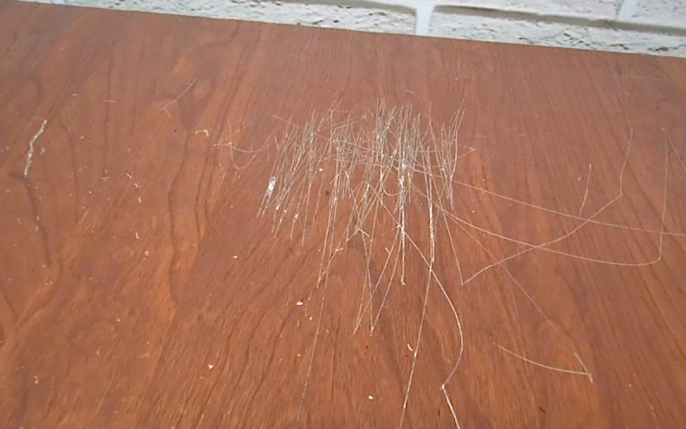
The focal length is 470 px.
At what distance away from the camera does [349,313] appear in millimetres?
220

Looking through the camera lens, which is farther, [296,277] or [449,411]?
[296,277]

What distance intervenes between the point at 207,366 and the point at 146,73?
24.0 centimetres

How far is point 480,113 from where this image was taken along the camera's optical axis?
343mm

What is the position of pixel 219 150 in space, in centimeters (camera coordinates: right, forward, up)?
(-7.5, 30.7, 3.4)

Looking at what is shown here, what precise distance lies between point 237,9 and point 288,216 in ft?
0.802

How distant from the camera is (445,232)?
0.259 meters

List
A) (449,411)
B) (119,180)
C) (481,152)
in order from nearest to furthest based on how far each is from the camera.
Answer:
(449,411) < (119,180) < (481,152)

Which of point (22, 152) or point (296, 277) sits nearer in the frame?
point (296, 277)

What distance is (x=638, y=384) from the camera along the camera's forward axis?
0.193 meters

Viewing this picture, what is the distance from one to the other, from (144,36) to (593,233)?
0.359 m

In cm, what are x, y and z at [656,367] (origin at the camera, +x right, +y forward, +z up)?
(14.3, 19.9, -6.5)

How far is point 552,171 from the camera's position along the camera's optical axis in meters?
0.298

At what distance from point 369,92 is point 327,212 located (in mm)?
123

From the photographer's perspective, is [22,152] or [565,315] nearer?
[565,315]

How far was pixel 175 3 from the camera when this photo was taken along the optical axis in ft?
1.448

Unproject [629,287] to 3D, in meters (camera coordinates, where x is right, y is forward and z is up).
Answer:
(0.148, 0.231, -0.035)

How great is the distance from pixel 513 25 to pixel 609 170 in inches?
7.03

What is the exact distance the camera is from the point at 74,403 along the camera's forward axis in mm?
189

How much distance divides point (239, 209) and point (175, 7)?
0.823ft

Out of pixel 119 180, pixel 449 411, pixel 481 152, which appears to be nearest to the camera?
pixel 449 411

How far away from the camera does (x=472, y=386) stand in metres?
0.193

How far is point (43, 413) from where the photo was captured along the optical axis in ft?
0.611
